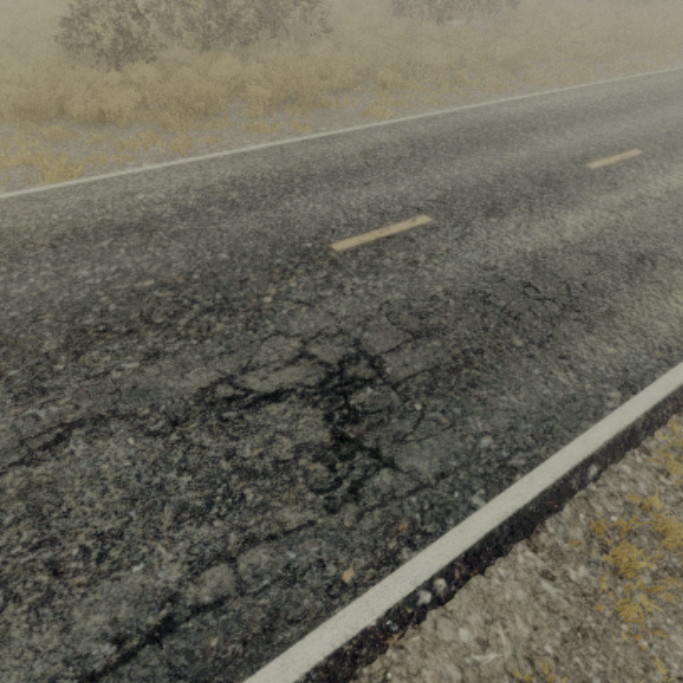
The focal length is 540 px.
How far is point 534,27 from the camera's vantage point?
20.5 meters

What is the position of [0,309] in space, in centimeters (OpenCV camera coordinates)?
(-352, -33, 519)

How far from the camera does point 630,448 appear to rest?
525 cm

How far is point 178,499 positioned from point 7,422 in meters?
1.63

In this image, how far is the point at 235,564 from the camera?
3626 millimetres

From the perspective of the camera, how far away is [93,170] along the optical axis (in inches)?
334

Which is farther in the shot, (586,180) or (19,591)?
(586,180)

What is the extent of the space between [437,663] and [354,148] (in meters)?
8.47

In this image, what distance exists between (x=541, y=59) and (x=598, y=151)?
9178mm

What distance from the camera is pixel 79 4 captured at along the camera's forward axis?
11.1 meters

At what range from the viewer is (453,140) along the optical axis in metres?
10.7

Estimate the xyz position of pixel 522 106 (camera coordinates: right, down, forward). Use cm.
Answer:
(408, -539, 1308)

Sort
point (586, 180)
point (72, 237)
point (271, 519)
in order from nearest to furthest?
1. point (271, 519)
2. point (72, 237)
3. point (586, 180)

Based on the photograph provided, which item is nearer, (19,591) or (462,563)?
(19,591)

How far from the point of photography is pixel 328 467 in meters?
4.36

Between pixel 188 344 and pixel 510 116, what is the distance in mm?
10064

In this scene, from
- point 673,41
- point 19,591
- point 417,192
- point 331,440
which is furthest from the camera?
point 673,41

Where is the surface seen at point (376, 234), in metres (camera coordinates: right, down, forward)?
(0.43, -1.43, 7.36)

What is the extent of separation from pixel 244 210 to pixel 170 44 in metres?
10.4

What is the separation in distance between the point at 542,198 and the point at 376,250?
3.43 meters

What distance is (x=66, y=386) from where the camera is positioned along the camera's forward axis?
178 inches

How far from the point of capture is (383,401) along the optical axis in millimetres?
5015

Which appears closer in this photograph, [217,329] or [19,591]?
[19,591]
